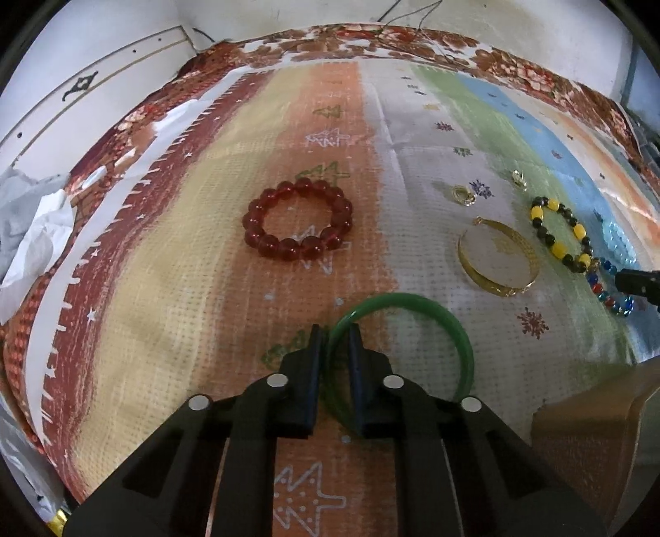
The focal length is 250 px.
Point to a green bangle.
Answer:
(450,322)

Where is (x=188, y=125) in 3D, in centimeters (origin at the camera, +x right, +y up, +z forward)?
(-22.4, 22.5, 29.3)

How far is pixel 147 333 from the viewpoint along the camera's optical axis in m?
0.115

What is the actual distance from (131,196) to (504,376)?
1.152 ft

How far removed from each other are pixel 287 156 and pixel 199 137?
16.1cm

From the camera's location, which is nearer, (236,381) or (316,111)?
(236,381)

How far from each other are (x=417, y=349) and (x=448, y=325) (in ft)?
0.069

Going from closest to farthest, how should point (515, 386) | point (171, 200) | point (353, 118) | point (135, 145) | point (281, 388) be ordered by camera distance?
point (281, 388) → point (515, 386) → point (171, 200) → point (353, 118) → point (135, 145)

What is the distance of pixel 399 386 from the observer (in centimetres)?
7.5

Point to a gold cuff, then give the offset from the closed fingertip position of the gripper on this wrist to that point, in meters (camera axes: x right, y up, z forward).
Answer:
[497,256], offset (0.109, 0.045, 0.013)

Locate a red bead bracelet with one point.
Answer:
(298, 225)

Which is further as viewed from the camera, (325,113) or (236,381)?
(325,113)

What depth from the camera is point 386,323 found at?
12.2cm

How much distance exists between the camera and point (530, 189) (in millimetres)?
184

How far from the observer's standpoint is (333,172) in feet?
0.625

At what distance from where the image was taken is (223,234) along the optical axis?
6.22 inches

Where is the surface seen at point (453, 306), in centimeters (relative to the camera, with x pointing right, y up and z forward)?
(6.4, -1.8, 12.6)

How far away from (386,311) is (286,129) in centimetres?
22.5

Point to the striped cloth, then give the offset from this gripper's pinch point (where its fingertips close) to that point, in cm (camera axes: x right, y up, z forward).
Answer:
(165, 289), offset (-10.5, 2.4, 0.2)

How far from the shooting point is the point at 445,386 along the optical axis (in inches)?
4.06

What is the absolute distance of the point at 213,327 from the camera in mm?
120
